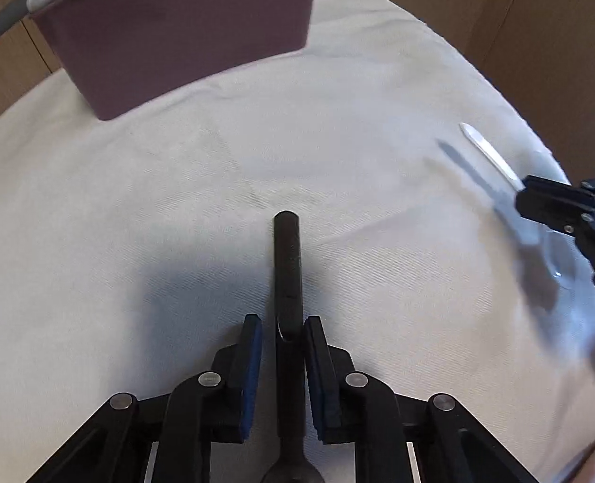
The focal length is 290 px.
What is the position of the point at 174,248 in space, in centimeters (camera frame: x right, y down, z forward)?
(-6.1, 0.3, 13.6)

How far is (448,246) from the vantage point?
14.4 centimetres

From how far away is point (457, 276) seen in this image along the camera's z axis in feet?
0.456

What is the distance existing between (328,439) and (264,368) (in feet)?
0.190

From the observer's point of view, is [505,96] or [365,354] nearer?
[365,354]

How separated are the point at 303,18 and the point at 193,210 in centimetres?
16.3

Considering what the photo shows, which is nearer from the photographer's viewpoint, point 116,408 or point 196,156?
point 116,408

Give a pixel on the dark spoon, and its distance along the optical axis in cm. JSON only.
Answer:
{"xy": [288, 285], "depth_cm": 12.6}

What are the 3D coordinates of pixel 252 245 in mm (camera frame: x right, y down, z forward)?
(-21, 2, 138)

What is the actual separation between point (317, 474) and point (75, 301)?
0.487 feet

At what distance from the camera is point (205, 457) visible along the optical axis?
0.053 m

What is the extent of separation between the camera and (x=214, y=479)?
98mm

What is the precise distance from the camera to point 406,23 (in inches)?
8.49

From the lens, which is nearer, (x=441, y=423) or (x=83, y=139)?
(x=441, y=423)

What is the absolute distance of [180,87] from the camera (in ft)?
0.573

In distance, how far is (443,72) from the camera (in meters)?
0.189

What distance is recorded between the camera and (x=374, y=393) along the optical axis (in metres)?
0.072

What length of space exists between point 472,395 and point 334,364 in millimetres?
94
